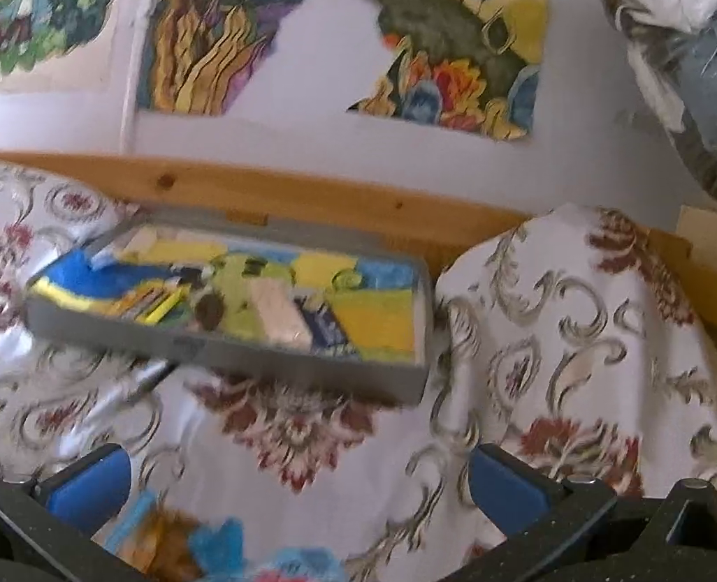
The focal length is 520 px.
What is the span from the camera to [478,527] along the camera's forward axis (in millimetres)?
259

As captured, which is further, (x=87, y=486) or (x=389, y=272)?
(x=389, y=272)

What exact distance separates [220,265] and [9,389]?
28.3cm

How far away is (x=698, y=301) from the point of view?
1.695 ft

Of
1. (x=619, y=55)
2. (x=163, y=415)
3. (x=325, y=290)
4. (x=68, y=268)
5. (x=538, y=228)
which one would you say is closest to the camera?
(x=163, y=415)

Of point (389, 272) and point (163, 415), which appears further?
point (389, 272)

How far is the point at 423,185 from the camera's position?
0.674 m

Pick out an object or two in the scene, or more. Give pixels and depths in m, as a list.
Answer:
- wooden bed rail [294, 195]: 0.612 m
- brown snack [172, 543]: 0.266 m
- grey tray [224, 355]: 0.390 m

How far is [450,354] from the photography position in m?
0.425

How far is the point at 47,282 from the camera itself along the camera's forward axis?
425 millimetres

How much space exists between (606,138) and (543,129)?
9.7cm

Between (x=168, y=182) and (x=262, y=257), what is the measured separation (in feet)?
0.510

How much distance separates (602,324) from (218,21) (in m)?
0.594

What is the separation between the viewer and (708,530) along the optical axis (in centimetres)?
6.5

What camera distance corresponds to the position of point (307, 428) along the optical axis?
1.159ft

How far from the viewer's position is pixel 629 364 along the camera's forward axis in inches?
12.31

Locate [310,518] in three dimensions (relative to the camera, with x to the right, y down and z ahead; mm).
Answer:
(-28, 143, 307)

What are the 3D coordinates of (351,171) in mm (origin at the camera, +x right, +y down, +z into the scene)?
(-7, -157, 673)
